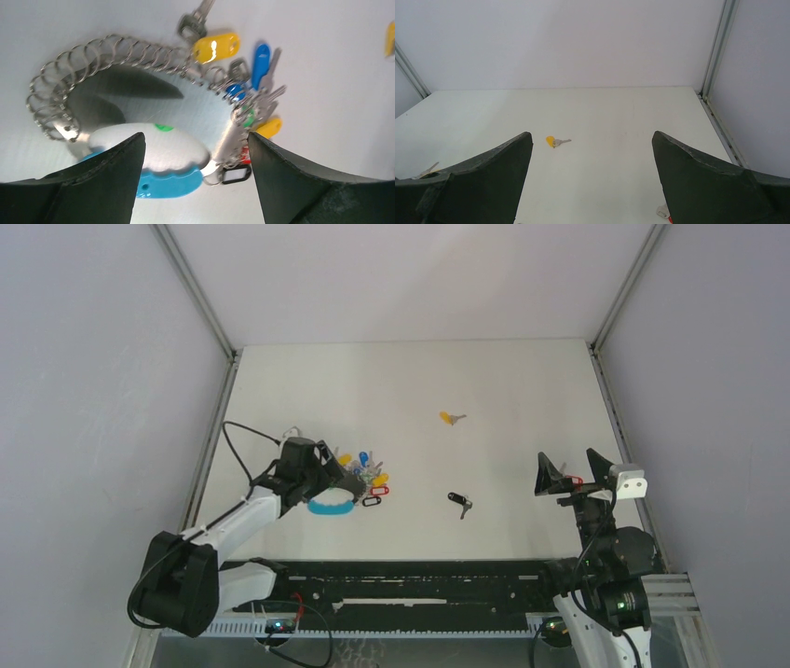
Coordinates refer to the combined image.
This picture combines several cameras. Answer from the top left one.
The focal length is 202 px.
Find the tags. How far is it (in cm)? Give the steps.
Pixel: (217, 46)
Edge pixels: (214, 35), (220, 59)
Span in pixels = √((220 - 214)² + (59 - 35)²) = 25 px
Actual span ≈ 2.1 cm
Depth = focal length × actual span / span in pixels = 202 × 2.1 / 25 = 17.0 cm
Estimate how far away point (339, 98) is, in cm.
28.7
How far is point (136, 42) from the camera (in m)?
0.152
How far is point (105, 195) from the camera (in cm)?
8.6
